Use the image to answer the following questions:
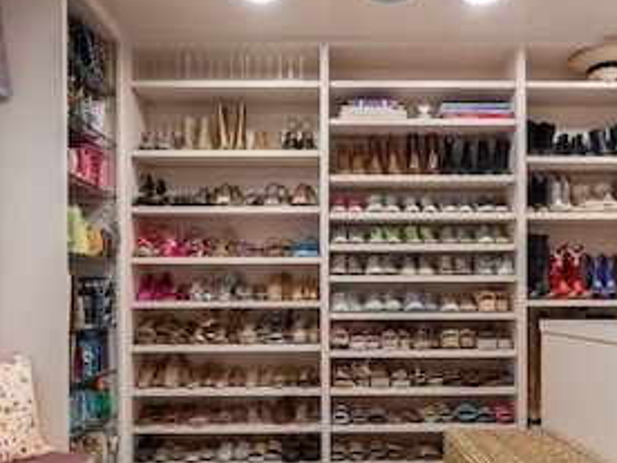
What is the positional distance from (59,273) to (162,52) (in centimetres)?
146

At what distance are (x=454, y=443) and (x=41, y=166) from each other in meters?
1.85

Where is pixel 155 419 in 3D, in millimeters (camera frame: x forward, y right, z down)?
(3271, -792, 971)

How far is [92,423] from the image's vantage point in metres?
2.80

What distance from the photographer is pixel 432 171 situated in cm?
352

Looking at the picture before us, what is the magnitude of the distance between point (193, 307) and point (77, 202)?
2.51ft

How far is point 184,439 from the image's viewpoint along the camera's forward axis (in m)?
3.39

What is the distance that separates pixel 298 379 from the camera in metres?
3.37

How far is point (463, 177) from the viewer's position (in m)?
3.43

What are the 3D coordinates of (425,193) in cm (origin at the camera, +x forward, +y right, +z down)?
(365, 62, -18)

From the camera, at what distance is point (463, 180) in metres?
3.43

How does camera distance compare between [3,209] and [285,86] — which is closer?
[3,209]

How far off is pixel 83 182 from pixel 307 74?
4.71 feet

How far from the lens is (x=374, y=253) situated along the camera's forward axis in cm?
347

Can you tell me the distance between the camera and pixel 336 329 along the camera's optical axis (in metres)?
3.37

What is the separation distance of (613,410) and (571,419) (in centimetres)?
31

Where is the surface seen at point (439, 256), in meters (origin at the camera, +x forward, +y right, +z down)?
(3.56, 0.69, 0.15)

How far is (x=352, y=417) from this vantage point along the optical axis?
3312 millimetres

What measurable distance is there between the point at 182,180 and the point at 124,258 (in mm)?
632

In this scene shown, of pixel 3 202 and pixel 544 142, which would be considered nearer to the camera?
pixel 3 202

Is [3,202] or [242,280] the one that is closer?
[3,202]
